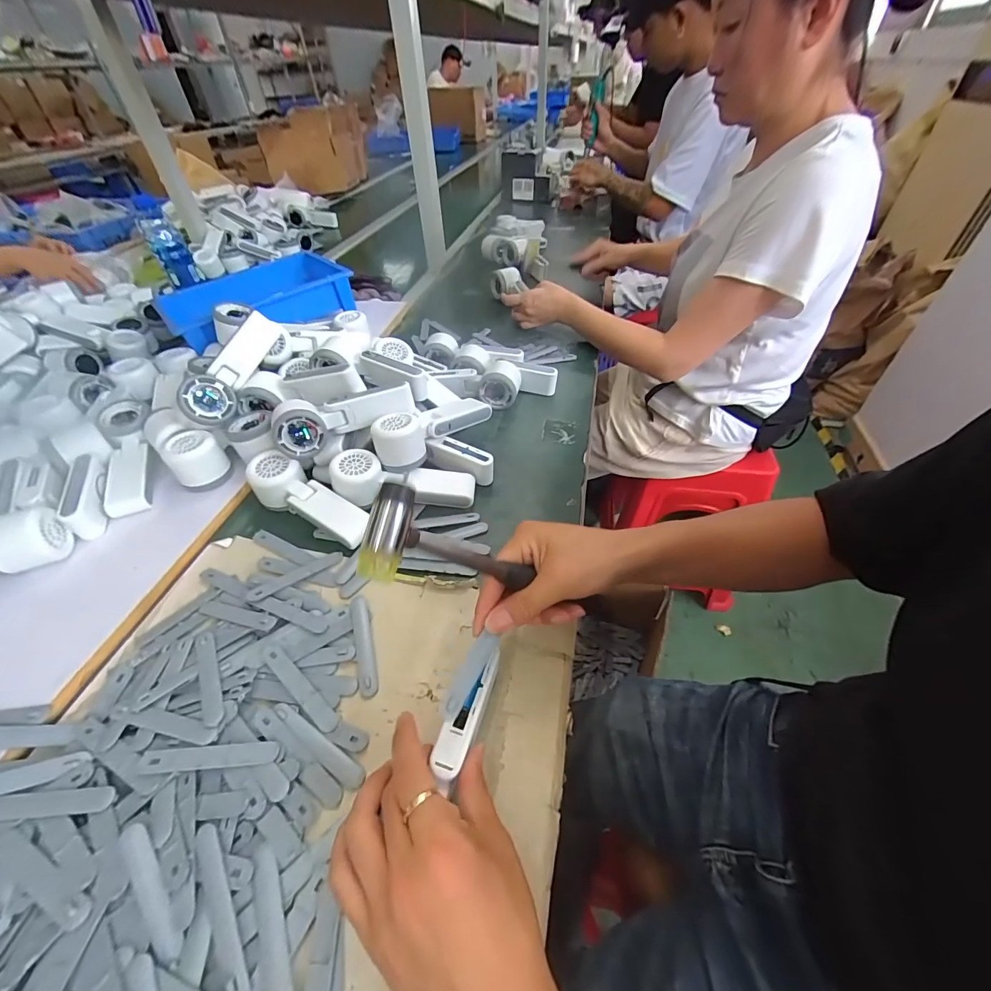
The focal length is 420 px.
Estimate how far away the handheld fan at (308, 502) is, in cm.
48.8
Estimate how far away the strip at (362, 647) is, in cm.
38.8
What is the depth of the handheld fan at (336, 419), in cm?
51.8
